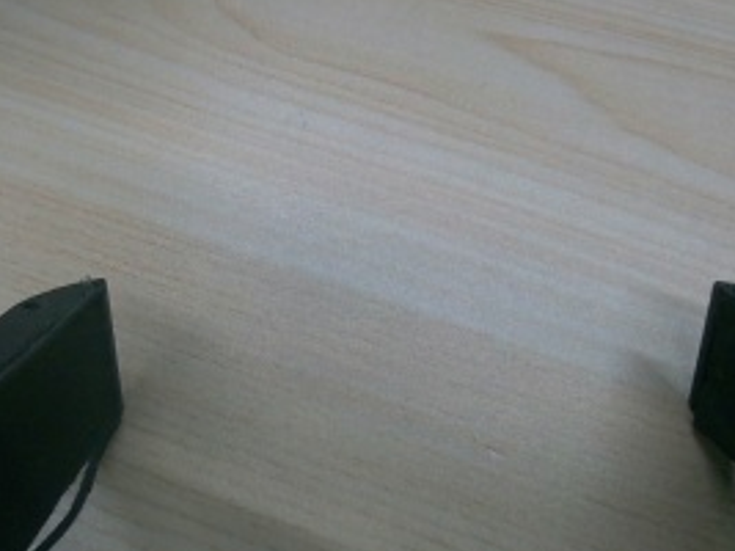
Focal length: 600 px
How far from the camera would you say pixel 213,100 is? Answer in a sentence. Seen from the camera, pixel 213,100 lies at a depth of 12.6 cm.
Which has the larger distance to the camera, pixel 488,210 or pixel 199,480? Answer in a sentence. Of pixel 488,210 and pixel 199,480, the one sitting further away is pixel 488,210.
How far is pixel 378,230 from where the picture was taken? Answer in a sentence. Pixel 378,230 has a depth from the camera of 11.3 cm.
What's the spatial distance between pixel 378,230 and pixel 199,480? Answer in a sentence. The distance of pixel 378,230 from pixel 199,480 is about 5.3 cm.
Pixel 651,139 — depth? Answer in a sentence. Pixel 651,139 lies at roughly 12.4 cm from the camera.
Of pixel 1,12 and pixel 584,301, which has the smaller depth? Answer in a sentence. Out of pixel 1,12 and pixel 584,301, closest to the camera is pixel 584,301.
